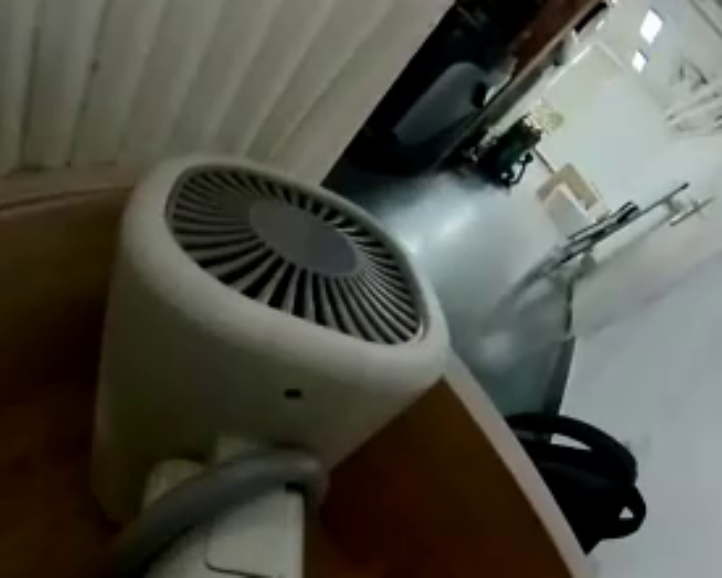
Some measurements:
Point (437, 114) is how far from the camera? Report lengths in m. It's roughly 1.780 meters from the lens.
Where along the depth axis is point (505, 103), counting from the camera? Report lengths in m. Its depth is about 2.469 meters.
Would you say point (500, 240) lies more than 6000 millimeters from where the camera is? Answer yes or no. No.
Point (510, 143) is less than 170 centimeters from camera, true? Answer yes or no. No.
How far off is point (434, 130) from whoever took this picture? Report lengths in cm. Roughly 188.1 centimeters from the viewpoint.
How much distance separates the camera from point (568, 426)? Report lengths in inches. It's roughly 32.7 inches from the lens.
